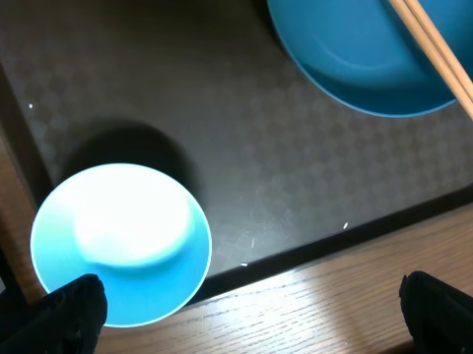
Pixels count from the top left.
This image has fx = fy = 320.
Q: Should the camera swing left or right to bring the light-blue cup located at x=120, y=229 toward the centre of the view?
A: left
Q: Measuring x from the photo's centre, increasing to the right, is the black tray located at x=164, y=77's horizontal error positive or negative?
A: negative
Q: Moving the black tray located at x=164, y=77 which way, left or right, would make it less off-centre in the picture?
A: right
